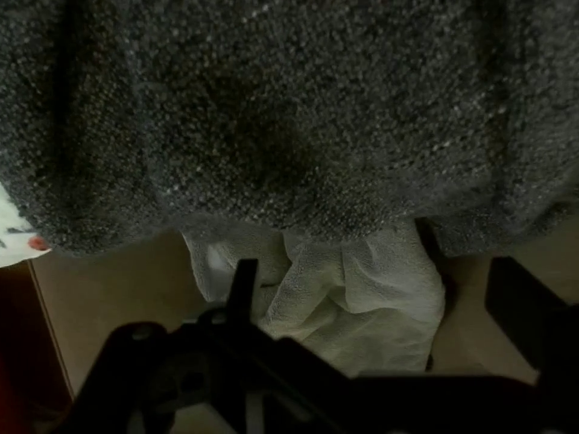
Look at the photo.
Kindly provide the distance between the blanket at (266, 120) and the pillow at (4, 223).
[A] 210 millimeters
[B] 102 millimeters
[C] 302 millimeters
[D] 147 millimeters
[D] 147 millimeters
distance camera the pillow at (4, 223)
[A] 217 millimeters
[B] 120 millimeters
[C] 66 millimeters
[D] 394 millimeters
[A] 217 millimeters
Pick the nearer of the spot at pixel (129, 303) and the blanket at (266, 120).
[A] the blanket at (266, 120)
[B] the spot at pixel (129, 303)
[A] the blanket at (266, 120)
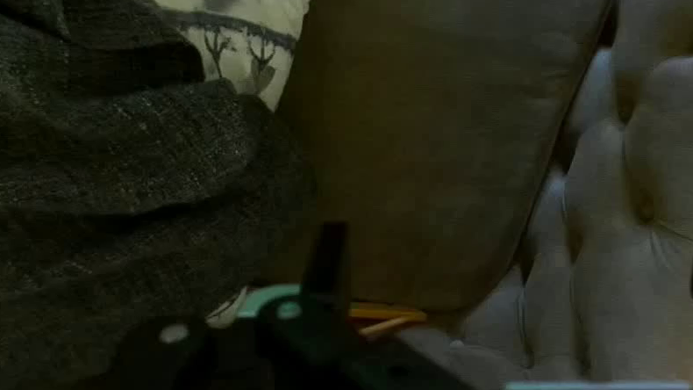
Kindly provide the distance between the pillow at (235, 21) and the cloth at (32, 180).
[A] 142 millimeters
[B] 238 millimeters
[C] 85 millimeters
[D] 51 millimeters
[B] 238 millimeters
distance camera the cloth at (32, 180)
[A] 664 millimeters
[B] 930 millimeters
[C] 474 millimeters
[C] 474 millimeters
Pick the nearer of the pillow at (235, 21) and the spot at pixel (7, 269).
[A] the spot at pixel (7, 269)
[B] the pillow at (235, 21)
[A] the spot at pixel (7, 269)
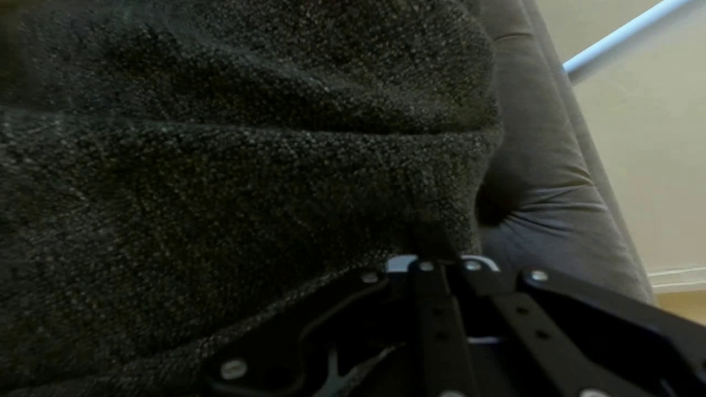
Kindly provide the distance between the spot at pixel (526, 165) and the spot at pixel (365, 261).
[A] 543 millimeters
[B] 285 millimeters
[C] 1973 millimeters
[D] 1035 millimeters
[B] 285 millimeters
distance camera the spot at pixel (574, 291)
[A] 26 millimeters
[B] 232 millimeters
[C] 112 millimeters
[D] 54 millimeters
[C] 112 millimeters
Pick the nearer of the spot at pixel (365, 261) and the spot at pixel (396, 295).
[A] the spot at pixel (396, 295)
[B] the spot at pixel (365, 261)
[A] the spot at pixel (396, 295)
